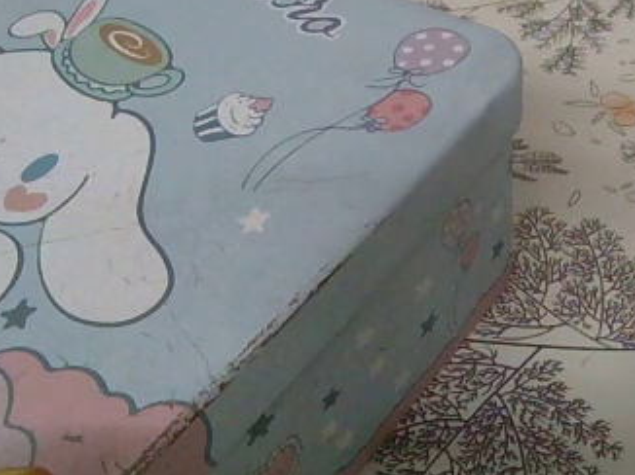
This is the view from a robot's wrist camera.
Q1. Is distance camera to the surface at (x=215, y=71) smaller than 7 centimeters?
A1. no

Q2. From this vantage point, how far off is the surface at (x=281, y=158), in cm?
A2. 14.8 centimeters

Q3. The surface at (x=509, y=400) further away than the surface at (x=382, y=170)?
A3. yes

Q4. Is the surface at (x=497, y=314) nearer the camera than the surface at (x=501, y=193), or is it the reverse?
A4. the surface at (x=501, y=193)

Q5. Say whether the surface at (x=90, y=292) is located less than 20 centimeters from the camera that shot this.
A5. yes

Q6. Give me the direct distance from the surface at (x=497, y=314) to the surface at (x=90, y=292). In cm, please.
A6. 11.1 centimeters

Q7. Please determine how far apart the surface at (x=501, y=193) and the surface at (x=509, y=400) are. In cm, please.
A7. 5.3 centimeters

